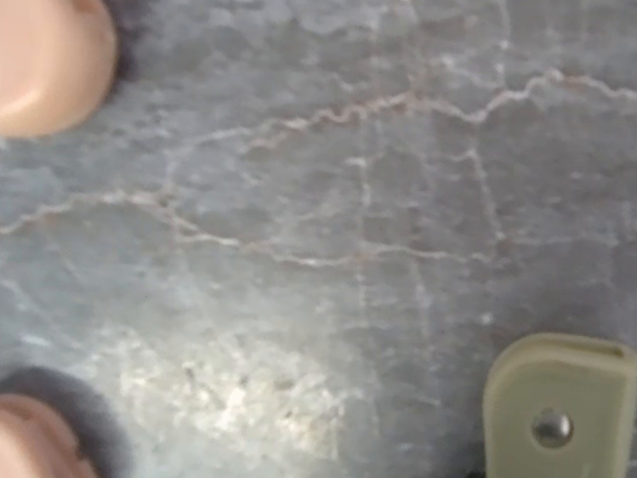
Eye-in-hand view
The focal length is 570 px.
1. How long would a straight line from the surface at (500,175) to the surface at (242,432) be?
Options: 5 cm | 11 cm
5 cm
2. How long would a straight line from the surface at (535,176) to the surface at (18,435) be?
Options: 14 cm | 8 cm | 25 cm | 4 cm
8 cm
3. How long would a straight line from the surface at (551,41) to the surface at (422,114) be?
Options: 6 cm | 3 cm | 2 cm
2 cm
